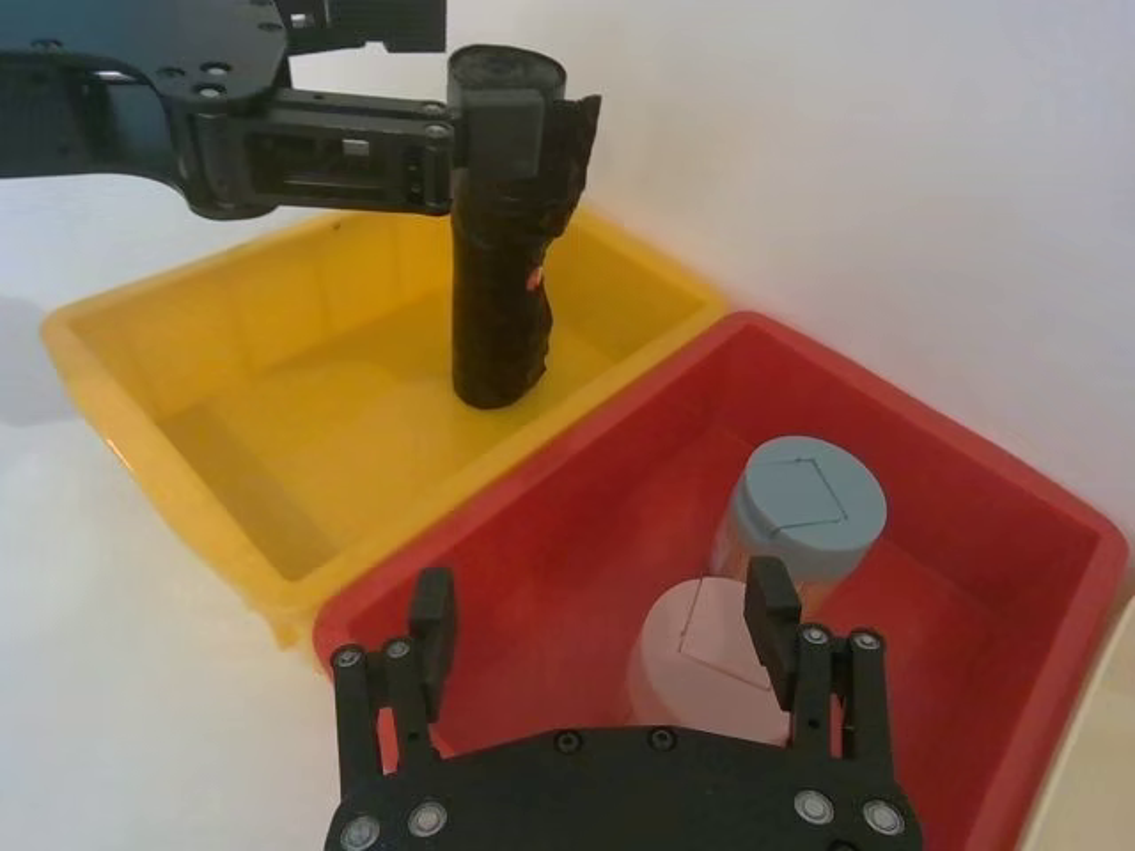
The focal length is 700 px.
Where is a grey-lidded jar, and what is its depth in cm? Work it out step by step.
Pixel: (813, 504)
Edge pixels: (745, 469), (871, 547)
Size in pixels = √((871 - 745)² + (547 - 469)²) = 148 px
Real size ≈ 4.7 cm
Distance from the camera = focal length · real size / size in pixels = 700 · 4.7 / 148 = 22.2 cm
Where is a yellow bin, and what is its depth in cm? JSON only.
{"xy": [213, 445], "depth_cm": 32.4}
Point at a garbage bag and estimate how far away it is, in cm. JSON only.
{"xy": [504, 249], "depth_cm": 28.1}
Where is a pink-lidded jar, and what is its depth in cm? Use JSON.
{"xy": [699, 649], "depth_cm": 19.4}
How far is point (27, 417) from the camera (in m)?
0.318
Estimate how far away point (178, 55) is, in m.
0.138
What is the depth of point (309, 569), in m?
0.290
